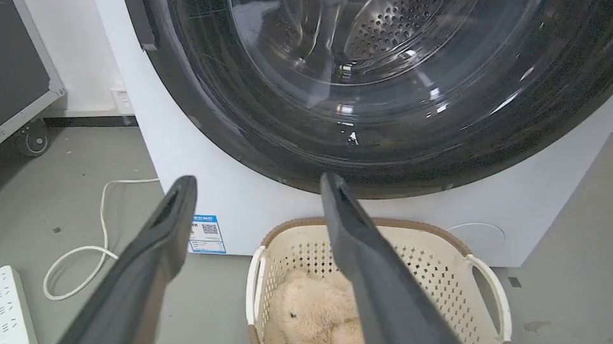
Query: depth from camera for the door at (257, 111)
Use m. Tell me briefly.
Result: Along the camera's viewing axis, the door at (257, 111) is 0.368 m out.
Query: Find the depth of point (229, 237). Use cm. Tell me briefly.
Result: The range from the camera to point (229, 237) is 55.7 cm.
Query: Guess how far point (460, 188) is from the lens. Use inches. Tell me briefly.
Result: From the lens, point (460, 188) is about 18.3 in away.
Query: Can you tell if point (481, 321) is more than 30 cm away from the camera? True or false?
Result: true
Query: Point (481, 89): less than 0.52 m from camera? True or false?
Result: true
